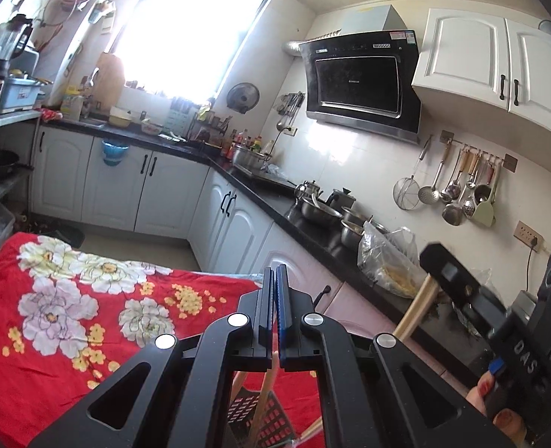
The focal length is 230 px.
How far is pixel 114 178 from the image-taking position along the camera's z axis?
45.34 inches

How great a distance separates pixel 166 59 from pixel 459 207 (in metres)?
2.266

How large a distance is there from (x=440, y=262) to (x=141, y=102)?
6.674 ft

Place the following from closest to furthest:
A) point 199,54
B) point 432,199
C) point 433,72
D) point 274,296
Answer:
point 274,296
point 433,72
point 432,199
point 199,54

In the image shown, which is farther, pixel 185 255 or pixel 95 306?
pixel 185 255

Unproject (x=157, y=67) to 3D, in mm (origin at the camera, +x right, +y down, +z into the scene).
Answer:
(-981, -1301, 1414)

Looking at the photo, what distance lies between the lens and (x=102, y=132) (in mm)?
989

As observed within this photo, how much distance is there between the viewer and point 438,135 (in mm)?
878

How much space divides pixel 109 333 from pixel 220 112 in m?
1.943

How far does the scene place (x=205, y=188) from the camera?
4.860 feet

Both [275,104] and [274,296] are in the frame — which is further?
[275,104]

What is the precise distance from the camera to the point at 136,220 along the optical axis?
1369 mm

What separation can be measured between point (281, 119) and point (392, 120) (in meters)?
1.120

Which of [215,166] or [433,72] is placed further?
[215,166]

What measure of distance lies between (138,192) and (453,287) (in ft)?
5.121

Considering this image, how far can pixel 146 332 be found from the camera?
0.320m

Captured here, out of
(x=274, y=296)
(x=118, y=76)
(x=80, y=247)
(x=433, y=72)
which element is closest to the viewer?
(x=274, y=296)

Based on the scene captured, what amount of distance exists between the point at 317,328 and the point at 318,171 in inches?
59.26

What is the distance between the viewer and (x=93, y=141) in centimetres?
97.7

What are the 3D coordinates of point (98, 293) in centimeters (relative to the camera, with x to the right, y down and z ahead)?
(-32.4, 12.9, 31.9)

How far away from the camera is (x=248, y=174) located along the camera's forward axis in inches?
47.18

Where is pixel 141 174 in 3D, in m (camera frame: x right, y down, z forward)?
(-0.837, -0.307, 1.248)

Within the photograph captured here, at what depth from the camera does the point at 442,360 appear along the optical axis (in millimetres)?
342
